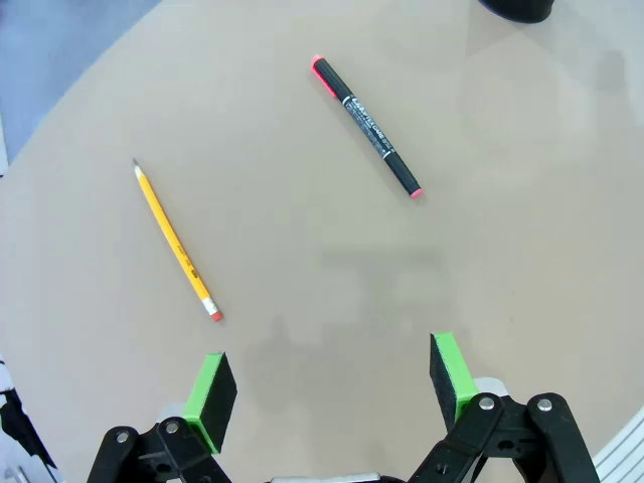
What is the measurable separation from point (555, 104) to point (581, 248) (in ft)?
0.381

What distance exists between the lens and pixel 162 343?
269 millimetres

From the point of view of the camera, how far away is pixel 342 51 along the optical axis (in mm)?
268

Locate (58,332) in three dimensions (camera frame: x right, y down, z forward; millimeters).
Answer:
(-266, 83, 291)

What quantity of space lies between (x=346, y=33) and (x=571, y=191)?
0.220m

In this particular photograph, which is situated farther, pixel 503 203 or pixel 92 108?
pixel 92 108

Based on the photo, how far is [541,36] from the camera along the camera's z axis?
0.242 m

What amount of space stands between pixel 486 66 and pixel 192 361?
1.084 ft

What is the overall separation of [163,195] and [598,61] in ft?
1.325

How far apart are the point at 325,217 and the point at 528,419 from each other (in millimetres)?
193

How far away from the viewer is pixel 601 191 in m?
0.224

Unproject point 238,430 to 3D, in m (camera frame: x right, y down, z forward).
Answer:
(-0.066, 0.139, 0.252)

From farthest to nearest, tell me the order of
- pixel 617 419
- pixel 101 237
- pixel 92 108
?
pixel 92 108 → pixel 101 237 → pixel 617 419

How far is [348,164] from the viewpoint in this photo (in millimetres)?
258

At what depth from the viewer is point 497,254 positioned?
235mm

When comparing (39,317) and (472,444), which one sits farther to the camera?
(39,317)

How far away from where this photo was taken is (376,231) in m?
0.251

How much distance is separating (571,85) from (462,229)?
16.7 cm

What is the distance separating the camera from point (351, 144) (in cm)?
25.9

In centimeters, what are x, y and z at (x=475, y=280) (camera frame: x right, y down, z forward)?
(10.4, 2.1, 23.6)

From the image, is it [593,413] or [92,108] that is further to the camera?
[92,108]

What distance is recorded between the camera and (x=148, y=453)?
91 millimetres

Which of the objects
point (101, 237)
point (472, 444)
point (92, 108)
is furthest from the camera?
point (92, 108)
